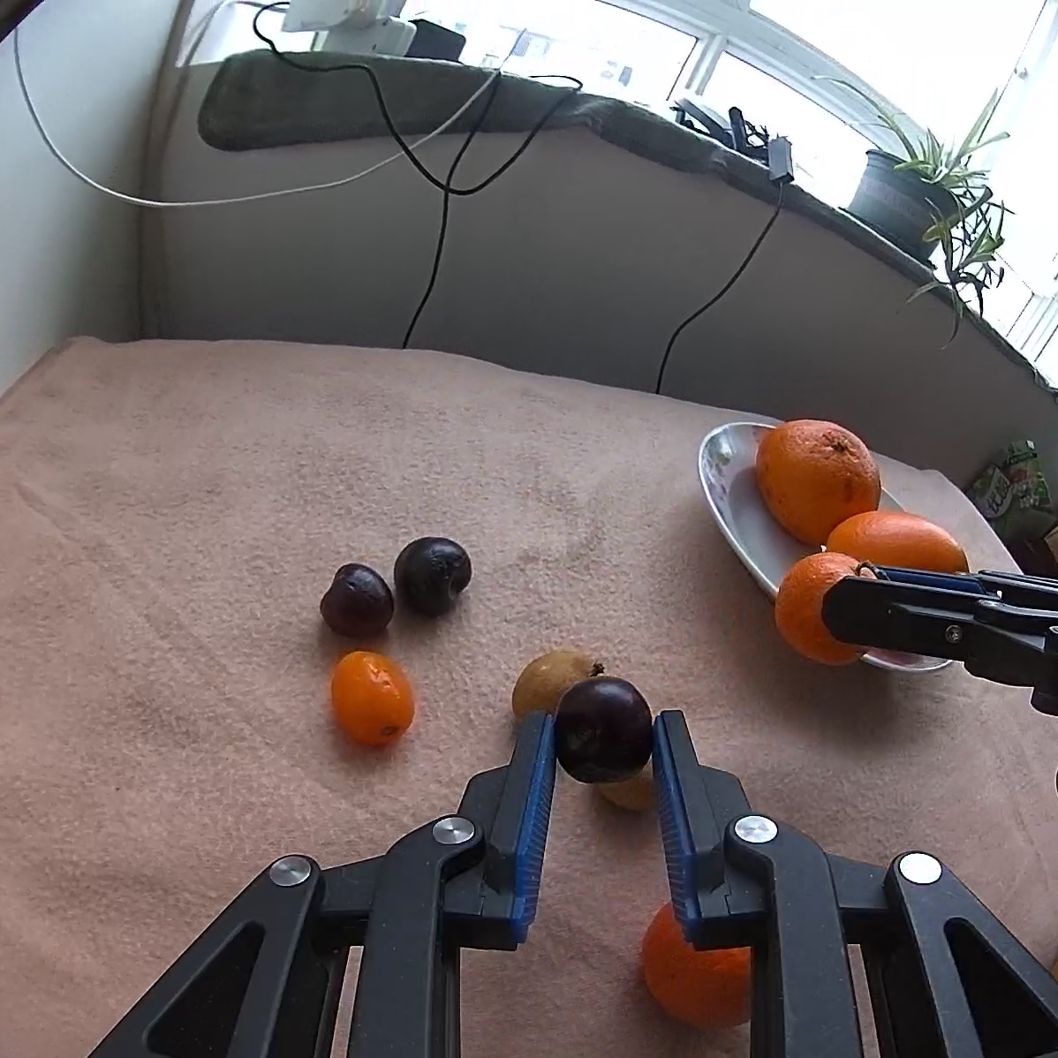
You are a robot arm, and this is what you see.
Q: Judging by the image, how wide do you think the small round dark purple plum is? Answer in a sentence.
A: Width-wise, the small round dark purple plum comes in at 22 mm.
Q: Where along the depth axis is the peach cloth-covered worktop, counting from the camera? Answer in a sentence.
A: In camera coordinates, the peach cloth-covered worktop has a depth of 168 mm.
